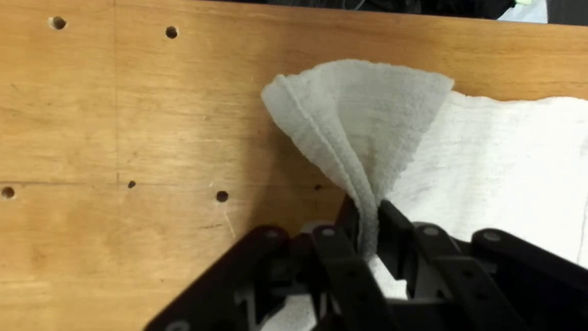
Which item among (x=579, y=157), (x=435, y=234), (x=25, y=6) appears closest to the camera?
(x=435, y=234)

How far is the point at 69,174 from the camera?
0.938 ft

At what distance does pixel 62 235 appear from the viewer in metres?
0.29

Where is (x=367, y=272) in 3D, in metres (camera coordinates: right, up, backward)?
(0.019, -0.028, -0.098)

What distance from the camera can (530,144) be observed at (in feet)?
1.05

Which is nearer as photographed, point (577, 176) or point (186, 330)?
point (186, 330)

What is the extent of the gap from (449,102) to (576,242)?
0.578 ft

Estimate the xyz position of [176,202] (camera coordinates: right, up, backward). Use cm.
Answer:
(-9.3, -2.9, -29.6)

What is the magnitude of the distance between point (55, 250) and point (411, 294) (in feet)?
0.91

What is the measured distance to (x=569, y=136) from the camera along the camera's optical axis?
0.32 m

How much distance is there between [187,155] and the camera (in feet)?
0.96

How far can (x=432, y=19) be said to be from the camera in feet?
0.99

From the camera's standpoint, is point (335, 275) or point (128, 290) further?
point (128, 290)

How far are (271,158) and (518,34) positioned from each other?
22.9cm

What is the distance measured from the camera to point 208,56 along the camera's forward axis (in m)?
0.29

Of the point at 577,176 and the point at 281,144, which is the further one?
the point at 577,176

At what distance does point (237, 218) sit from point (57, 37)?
189 mm

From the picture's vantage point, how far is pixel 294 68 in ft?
0.97

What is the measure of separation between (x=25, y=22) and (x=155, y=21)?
0.299 feet

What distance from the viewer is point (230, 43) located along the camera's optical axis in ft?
0.94

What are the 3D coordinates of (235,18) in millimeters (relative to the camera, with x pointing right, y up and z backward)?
(-45, 113, -287)

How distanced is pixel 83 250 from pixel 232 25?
20.9 cm

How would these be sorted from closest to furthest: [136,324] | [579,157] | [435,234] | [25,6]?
[435,234]
[25,6]
[136,324]
[579,157]
